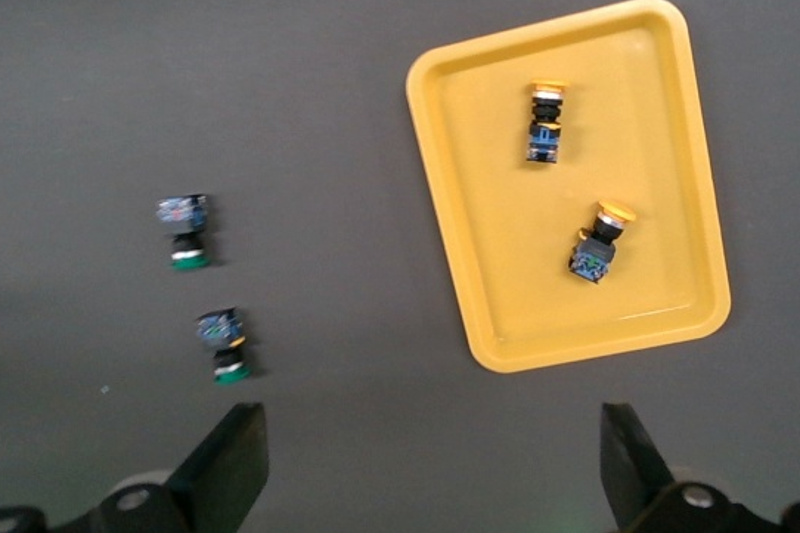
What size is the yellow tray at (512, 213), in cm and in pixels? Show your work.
True size ≈ 33.2 cm
Opposite edges: (540, 24), (604, 354)
Apparent size = sqrt((604 - 540)^2 + (354 - 24)^2) = 336 px
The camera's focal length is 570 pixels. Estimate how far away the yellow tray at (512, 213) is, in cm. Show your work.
Depth = focal length * true size / apparent size = 570 * 33.2 / 336 = 56.3 cm
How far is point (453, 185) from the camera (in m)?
0.585
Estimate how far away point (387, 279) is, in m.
0.621
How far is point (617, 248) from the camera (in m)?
0.589
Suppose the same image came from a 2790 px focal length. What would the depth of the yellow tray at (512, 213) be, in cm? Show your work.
Depth = focal length * true size / apparent size = 2790 * 33.2 / 336 = 275.7 cm
